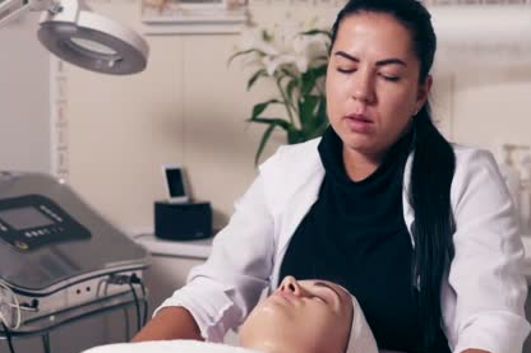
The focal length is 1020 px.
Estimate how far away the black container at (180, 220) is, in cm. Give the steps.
Edge pixels: (153, 220), (213, 220)
Physical size ≈ 14.7 cm
Size in the image = 213 − 153 = 60 px
Distance from the camera = focal length × physical size ÷ size in the image = 1020 × 14.7 ÷ 60 = 249.9 cm
